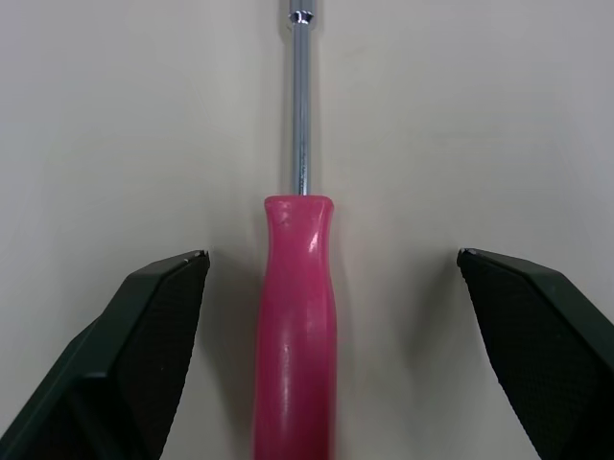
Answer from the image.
Prompt: Depth-wise, which is further back, the surface at (237, 231) or the surface at (564, 326)?
Response: the surface at (237, 231)

Prompt: Please estimate how far the surface at (156, 308) lies from the surface at (222, 207).
Response: 4.7 centimetres

Prompt: Would the surface at (222, 207) be more than 22 centimetres from the camera in this shot?
Response: no

Prompt: I want to know how far the surface at (368, 309) is from the camera.
Response: 10.2 centimetres

Prompt: Camera distance of the surface at (156, 308)?
Response: 6.8 centimetres

Prompt: Which would the camera see as farther away: the surface at (267, 25) or the surface at (535, 443)?
Response: the surface at (267, 25)

